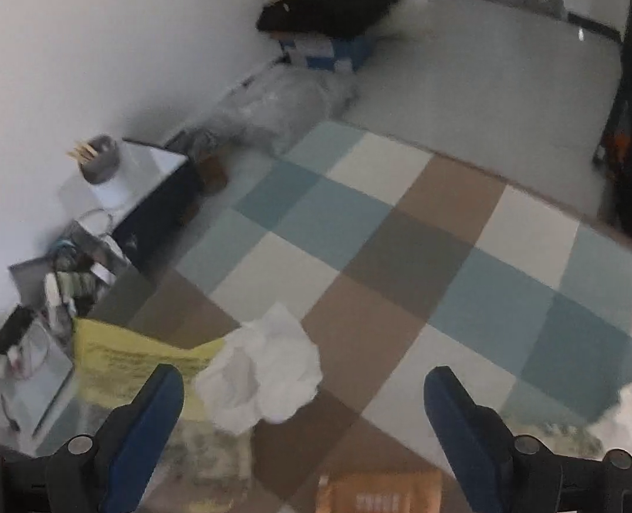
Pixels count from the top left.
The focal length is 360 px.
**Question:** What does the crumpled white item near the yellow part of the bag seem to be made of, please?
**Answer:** Thin, soft tissue paper

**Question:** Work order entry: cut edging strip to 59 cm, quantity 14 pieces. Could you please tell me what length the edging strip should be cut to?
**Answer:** The edging strip should be cut to 59 cm.

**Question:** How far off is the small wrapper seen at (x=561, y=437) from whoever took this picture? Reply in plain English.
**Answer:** The distance from the camera to the small wrapper seen at (x=561, y=437) is 143 mm.

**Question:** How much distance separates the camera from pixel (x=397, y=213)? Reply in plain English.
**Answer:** Looking through the camera, pixel (x=397, y=213) is about 245 mm away.

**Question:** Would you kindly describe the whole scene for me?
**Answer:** A gripper's two dark jaws reach in over a checked surface scattered with crumpled white tissue, a clear bag with a yellow part and an orange-brown packet. Along the pale wall on the left there are assorted items, including a container holding some sticks. A grey floor, some clear plastic and a dark item on a blue and white box can be seen further back.

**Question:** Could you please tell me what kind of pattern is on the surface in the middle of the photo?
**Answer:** The surface has a checked pattern of blue-green, brown and off-white squares.

